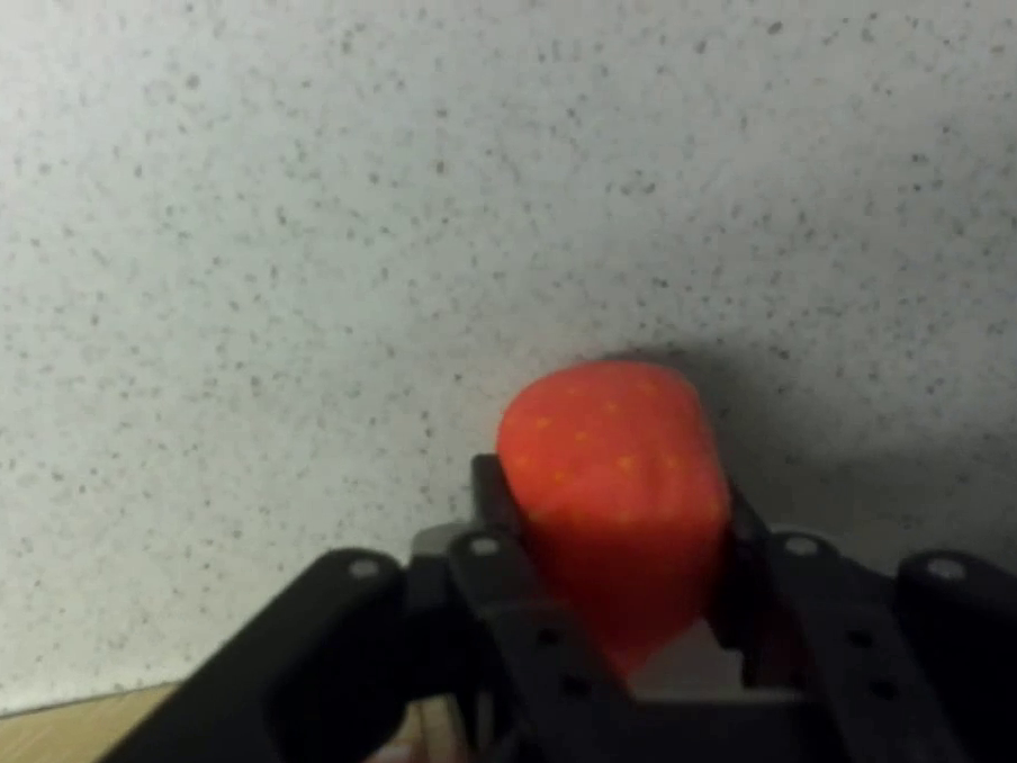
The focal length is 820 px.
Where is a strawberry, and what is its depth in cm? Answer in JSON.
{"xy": [611, 449], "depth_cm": 14.3}
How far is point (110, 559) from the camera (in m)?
0.206
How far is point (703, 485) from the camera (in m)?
0.141
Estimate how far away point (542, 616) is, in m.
0.101
